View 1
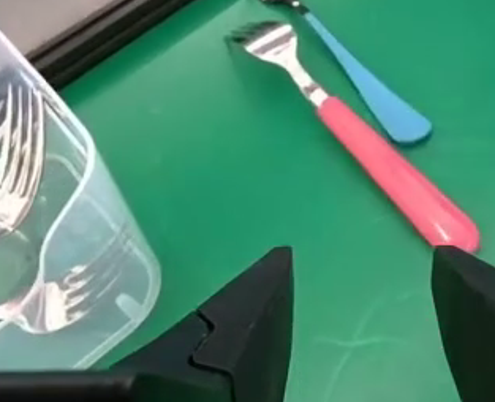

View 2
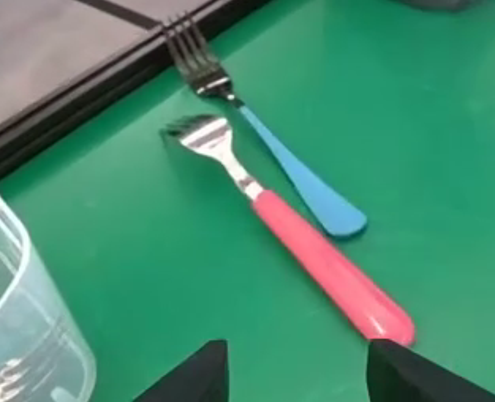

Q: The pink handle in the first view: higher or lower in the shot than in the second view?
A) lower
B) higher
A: B
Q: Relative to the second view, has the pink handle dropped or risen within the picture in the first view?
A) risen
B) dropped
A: A
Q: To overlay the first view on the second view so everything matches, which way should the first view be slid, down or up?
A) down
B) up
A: A
